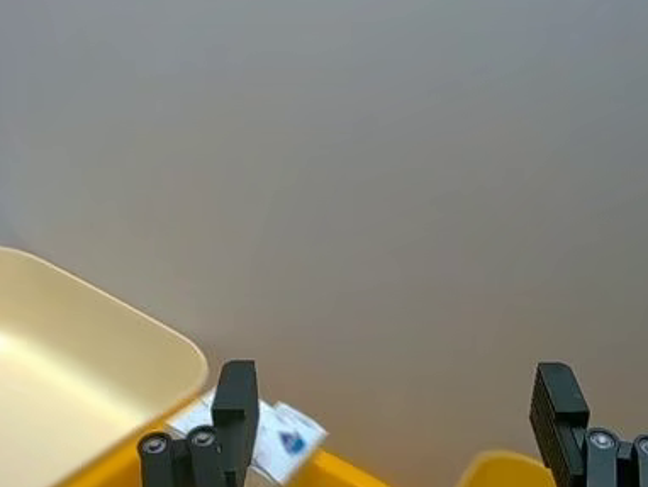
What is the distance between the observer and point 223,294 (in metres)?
0.476

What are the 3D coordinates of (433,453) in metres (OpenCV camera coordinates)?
(0.071, 0.136, 0.426)

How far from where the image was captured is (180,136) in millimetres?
466

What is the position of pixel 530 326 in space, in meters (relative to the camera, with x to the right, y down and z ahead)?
(0.119, 0.048, 0.380)

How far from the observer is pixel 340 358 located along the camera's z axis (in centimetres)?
44.3

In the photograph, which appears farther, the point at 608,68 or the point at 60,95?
the point at 60,95

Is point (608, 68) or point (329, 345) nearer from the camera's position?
point (608, 68)

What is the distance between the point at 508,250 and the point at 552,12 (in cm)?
13.0

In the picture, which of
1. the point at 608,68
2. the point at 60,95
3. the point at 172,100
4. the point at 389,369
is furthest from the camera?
the point at 60,95

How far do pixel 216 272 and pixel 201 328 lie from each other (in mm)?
47

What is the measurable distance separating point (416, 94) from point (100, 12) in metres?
0.242

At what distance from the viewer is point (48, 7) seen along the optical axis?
19.60 inches

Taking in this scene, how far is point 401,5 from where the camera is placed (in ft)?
1.239

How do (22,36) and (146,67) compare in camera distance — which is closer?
(146,67)

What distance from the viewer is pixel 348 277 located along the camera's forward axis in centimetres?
42.8

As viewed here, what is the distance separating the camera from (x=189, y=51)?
44.9cm

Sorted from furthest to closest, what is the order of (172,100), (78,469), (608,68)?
1. (172,100)
2. (78,469)
3. (608,68)

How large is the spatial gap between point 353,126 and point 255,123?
0.070 metres

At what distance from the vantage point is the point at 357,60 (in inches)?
15.60

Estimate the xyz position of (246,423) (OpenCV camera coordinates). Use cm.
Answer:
(-1.8, 4.2, 15.5)

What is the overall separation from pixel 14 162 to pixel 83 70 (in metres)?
0.109

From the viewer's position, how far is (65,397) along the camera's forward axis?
0.517 metres

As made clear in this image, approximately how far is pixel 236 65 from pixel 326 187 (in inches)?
3.92
